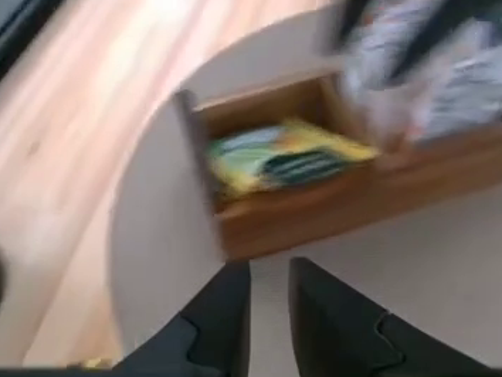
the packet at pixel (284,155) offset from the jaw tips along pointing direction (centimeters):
11.4
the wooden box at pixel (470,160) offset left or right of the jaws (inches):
4.3 to the right
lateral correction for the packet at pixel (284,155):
right
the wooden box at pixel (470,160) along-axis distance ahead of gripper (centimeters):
12.4
